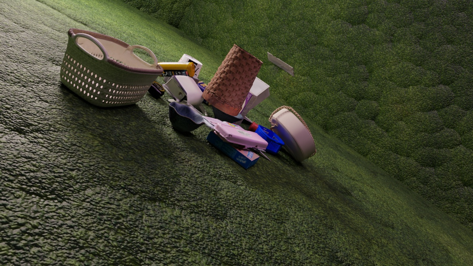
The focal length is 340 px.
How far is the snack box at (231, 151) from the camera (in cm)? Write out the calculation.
Edges: (207, 136), (255, 163)
Actual size across the view ≈ 16.5 cm
Size in the image = √((255 - 207)² + (163 - 136)²) = 55 px
Depth = focal length · actual size / size in the image = 340 · 16.5 / 55 = 102.0 cm
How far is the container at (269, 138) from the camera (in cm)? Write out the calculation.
Edges: (255, 130), (280, 149)
Actual size across the view ≈ 11.7 cm
Size in the image = √((280 - 255)² + (149 - 130)²) = 31 px
Depth = focal length · actual size / size in the image = 340 · 11.7 / 31 = 128.3 cm
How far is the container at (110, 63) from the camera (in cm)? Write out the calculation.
Edges: (67, 44), (162, 72)
Actual size across the view ≈ 24.8 cm
Size in the image = √((162 - 67)² + (72 - 44)²) = 99 px
Depth = focal length · actual size / size in the image = 340 · 24.8 / 99 = 85.2 cm
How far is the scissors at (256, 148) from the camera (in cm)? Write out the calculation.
Edges: (231, 143), (271, 160)
Actual size across the view ≈ 14.7 cm
Size in the image = √((271 - 231)² + (160 - 143)²) = 43 px
Depth = focal length · actual size / size in the image = 340 · 14.7 / 43 = 116.2 cm
